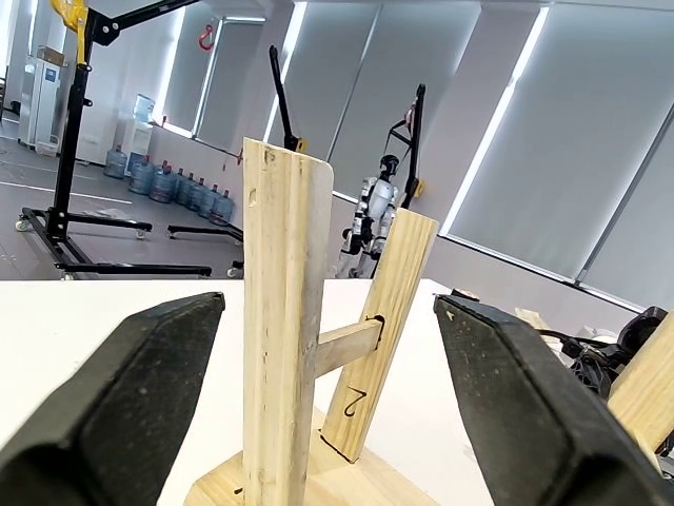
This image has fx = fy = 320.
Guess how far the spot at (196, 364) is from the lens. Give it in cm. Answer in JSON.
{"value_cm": 8.3}
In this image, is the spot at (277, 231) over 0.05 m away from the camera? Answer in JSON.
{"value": true}
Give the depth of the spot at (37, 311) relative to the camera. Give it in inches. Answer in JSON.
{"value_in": 13.2}
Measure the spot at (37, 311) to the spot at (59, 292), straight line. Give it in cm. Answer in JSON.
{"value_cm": 5.1}
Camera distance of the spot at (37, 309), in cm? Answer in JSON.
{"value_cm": 34.0}
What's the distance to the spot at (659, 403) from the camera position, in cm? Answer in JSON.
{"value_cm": 23.0}
